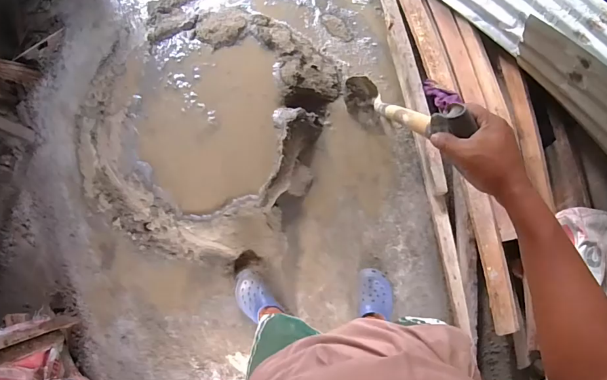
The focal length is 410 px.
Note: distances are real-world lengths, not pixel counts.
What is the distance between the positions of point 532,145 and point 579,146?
32.3 centimetres

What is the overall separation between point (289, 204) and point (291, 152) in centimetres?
19.0

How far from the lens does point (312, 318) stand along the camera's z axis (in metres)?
1.40

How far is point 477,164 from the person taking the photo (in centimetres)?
42.1

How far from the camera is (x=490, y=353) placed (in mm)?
1323

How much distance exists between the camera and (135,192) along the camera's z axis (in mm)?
1430

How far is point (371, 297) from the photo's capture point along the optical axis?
1319 millimetres

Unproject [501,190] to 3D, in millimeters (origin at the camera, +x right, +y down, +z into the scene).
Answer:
(217, -6, 412)

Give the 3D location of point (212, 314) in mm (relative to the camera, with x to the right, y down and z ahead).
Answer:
(-347, 452, 1433)

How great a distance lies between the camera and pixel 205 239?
1.43 metres

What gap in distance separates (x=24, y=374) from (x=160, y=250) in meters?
0.76

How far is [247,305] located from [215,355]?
273 millimetres

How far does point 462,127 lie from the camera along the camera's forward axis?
0.45m

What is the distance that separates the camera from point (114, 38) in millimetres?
1673

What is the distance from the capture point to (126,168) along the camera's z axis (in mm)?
1457

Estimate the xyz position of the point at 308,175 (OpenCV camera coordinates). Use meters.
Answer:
(0.017, -0.054, 1.469)
